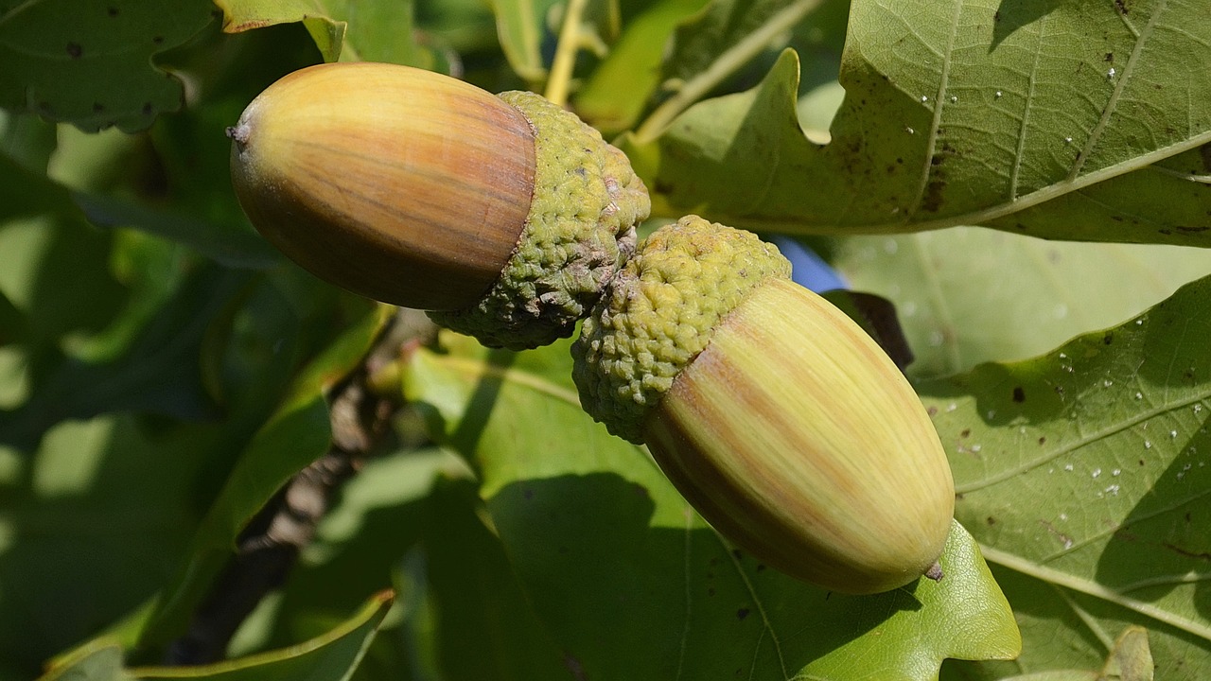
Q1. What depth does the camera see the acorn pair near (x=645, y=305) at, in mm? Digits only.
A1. 128

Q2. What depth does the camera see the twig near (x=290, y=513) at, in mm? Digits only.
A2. 162

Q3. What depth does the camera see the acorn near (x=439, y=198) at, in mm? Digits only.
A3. 121

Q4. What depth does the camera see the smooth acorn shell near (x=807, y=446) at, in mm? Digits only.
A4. 120

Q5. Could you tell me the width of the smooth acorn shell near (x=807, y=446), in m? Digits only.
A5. 0.02

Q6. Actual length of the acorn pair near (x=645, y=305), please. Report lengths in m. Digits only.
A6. 0.06

